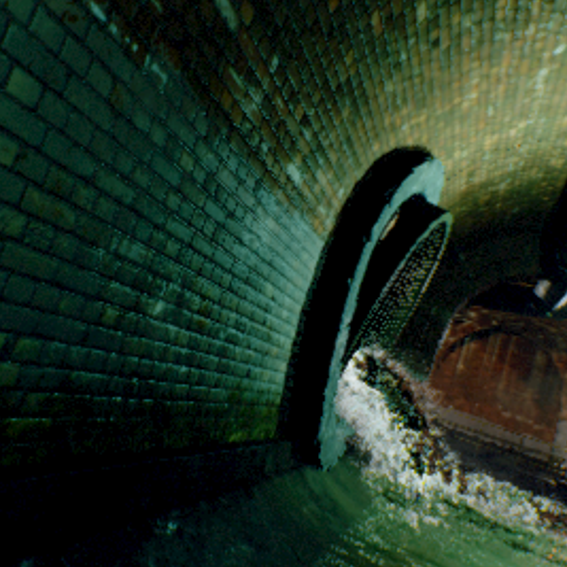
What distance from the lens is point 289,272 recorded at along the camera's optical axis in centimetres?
494

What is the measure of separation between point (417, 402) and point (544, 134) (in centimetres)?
591

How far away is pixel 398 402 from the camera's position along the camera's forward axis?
12.5 meters

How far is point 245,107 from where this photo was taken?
332 centimetres

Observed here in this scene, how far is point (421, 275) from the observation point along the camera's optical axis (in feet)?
26.5

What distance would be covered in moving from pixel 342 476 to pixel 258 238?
4.36 metres

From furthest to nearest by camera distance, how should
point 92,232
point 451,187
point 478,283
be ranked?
point 478,283, point 451,187, point 92,232

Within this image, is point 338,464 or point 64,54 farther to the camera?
point 338,464

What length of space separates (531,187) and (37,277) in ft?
29.3

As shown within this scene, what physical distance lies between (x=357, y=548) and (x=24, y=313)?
4049 mm

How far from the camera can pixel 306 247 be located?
16.9 ft

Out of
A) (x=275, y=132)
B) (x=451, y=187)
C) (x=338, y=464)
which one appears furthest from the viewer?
(x=451, y=187)

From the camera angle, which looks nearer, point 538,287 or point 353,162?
point 353,162

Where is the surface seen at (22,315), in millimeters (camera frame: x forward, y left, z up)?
(2153, 859, -101)

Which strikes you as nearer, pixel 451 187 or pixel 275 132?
pixel 275 132

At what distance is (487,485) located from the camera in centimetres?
2388

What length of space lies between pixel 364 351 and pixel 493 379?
20550 millimetres

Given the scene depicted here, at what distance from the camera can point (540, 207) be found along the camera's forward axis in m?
10.8

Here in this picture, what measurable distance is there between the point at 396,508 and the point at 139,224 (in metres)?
6.38

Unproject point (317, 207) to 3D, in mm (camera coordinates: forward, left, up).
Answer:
(5083, -233, 580)

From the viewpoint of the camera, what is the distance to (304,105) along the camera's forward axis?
4080 millimetres

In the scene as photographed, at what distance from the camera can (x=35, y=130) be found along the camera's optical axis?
1953 millimetres

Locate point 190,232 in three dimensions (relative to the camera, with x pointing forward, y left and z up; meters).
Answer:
(3.18, 0.45, 0.25)
